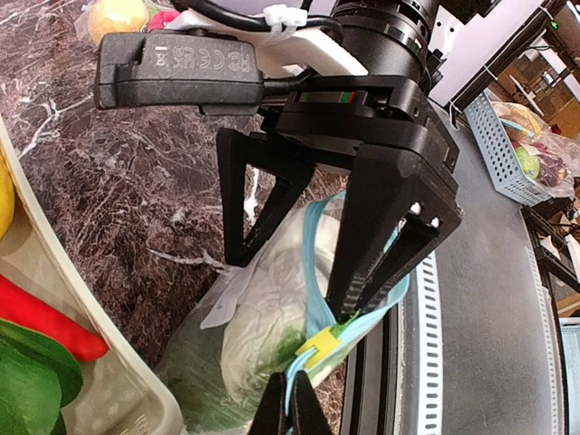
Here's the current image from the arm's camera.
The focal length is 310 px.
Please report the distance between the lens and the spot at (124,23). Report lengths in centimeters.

26.9

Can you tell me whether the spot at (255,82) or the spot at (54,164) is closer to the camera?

spot at (255,82)

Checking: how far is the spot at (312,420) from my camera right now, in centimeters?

6.4

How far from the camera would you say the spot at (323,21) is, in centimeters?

9.2

